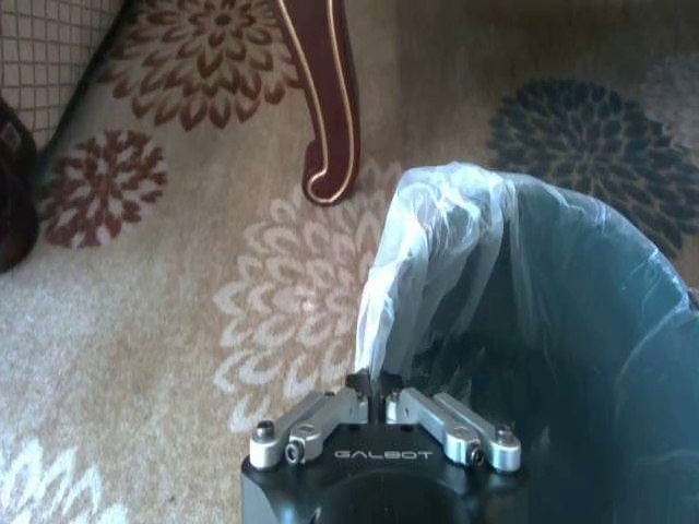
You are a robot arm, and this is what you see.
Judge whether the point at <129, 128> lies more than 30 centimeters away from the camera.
yes

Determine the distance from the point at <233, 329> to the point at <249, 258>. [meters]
~0.102 meters

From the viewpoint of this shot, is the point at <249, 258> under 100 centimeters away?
yes

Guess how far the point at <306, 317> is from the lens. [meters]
~0.564 meters

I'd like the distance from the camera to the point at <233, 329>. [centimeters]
~55.5 centimeters

